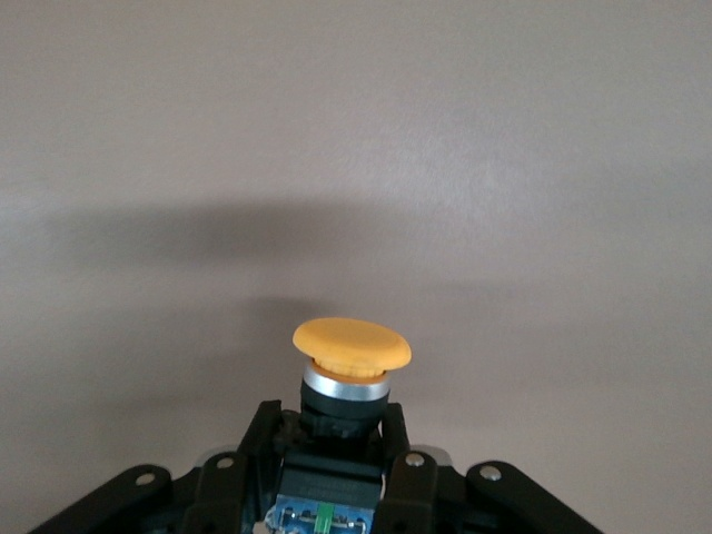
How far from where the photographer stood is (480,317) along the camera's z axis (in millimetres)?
225

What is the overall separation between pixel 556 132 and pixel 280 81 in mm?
138

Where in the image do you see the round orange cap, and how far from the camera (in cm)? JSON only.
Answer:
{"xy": [350, 345], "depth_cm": 14.2}

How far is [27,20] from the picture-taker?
0.645 ft

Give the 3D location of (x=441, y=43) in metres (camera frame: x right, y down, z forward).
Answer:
(0.040, -0.108, 0.205)

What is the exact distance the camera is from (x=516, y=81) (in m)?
0.21

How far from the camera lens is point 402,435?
13.5cm

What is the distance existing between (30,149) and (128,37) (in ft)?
0.23

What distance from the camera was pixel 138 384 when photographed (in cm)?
22.2

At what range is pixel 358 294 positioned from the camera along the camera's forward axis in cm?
22.0

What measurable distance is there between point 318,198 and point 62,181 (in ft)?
0.41

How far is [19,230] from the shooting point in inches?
8.24

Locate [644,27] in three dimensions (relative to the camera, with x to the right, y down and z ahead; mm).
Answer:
(139, -118, 208)

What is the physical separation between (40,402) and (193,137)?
159mm

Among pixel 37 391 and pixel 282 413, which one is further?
pixel 37 391

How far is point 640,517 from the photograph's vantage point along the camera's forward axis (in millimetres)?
245

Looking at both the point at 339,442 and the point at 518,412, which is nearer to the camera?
the point at 339,442

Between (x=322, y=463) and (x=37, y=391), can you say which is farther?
(x=37, y=391)
